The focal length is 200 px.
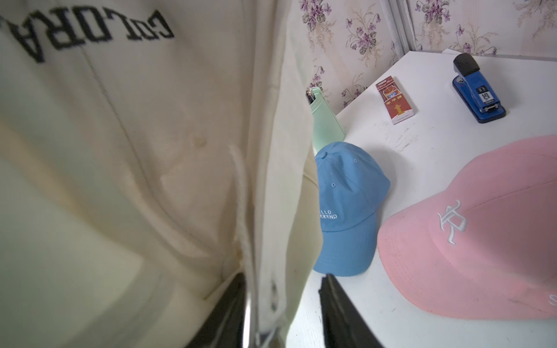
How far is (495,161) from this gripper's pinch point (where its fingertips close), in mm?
293

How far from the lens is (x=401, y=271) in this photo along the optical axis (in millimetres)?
287

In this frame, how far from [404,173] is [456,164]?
8.2 centimetres

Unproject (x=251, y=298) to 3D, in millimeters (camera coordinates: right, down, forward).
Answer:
(-11, 44, 73)

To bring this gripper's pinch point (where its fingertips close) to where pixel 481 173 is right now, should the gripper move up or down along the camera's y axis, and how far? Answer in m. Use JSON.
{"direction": "up", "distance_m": 0.049}

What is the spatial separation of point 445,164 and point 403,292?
0.775 feet

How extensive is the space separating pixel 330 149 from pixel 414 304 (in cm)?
27.4

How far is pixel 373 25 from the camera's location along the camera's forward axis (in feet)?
2.057

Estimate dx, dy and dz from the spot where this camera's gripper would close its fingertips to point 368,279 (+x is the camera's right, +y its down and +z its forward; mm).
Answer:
(153, 123, 245)

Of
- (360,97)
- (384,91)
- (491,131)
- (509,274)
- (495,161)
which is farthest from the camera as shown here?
(360,97)

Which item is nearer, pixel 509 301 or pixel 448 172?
pixel 509 301

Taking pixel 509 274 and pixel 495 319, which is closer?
pixel 509 274

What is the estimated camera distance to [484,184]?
0.734 feet

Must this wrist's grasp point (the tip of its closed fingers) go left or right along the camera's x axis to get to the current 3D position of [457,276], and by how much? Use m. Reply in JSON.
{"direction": "right", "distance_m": 0.225}

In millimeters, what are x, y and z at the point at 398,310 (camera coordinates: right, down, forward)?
(176, 192, 291)

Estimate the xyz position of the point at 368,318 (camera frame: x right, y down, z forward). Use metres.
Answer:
(0.139, 0.215, 0.308)

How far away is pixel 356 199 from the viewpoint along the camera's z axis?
0.358 metres

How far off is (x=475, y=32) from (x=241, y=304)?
0.722m

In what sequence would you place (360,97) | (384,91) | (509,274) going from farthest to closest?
(360,97) > (384,91) > (509,274)

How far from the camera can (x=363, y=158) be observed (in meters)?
0.394

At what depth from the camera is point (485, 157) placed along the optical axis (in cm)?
24.2

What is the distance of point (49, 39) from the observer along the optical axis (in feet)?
0.306

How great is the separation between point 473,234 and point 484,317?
10.1 centimetres

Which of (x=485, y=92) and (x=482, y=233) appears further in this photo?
(x=485, y=92)

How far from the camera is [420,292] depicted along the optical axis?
0.271 m

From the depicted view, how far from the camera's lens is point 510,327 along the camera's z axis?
0.221m

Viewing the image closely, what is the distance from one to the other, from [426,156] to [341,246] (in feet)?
0.809
